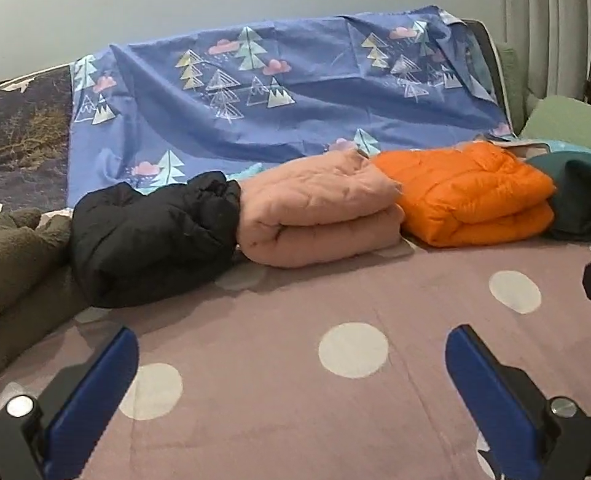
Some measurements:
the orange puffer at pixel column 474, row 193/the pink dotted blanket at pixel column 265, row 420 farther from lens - the orange puffer
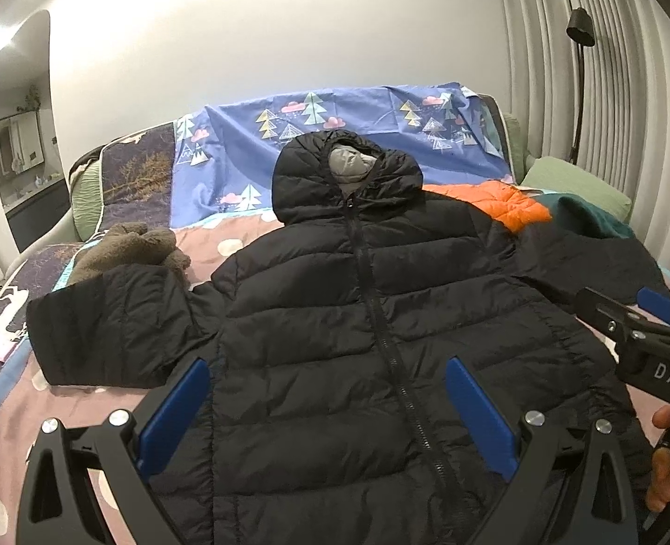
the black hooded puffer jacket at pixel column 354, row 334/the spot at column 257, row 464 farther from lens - the black hooded puffer jacket at pixel column 354, row 334
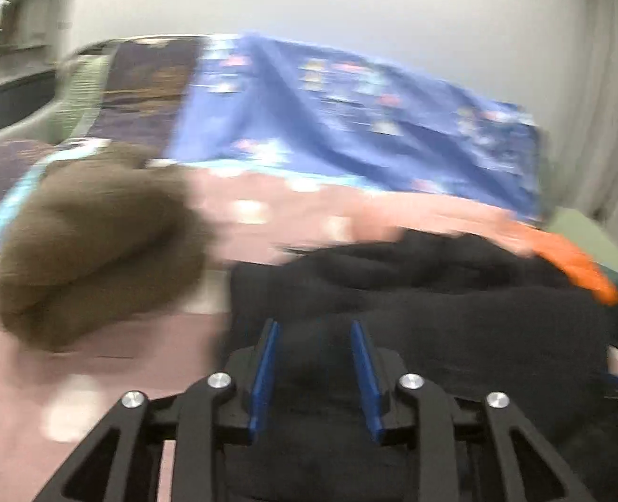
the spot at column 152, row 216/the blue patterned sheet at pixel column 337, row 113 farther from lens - the blue patterned sheet at pixel column 337, row 113
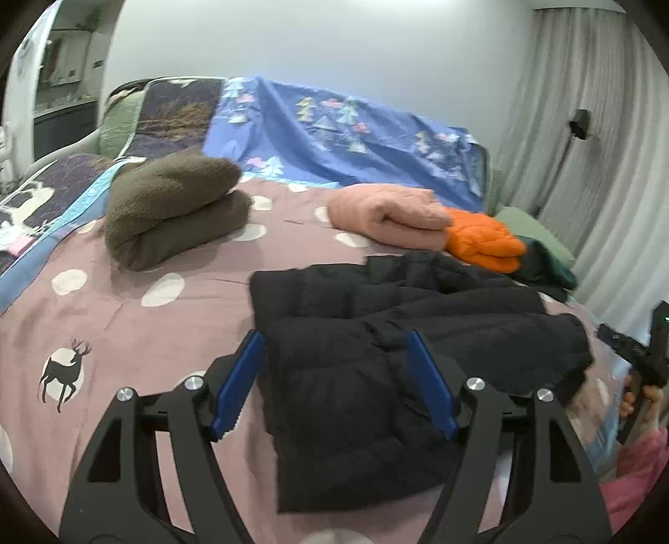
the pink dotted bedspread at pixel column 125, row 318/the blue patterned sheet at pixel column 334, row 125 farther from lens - the blue patterned sheet
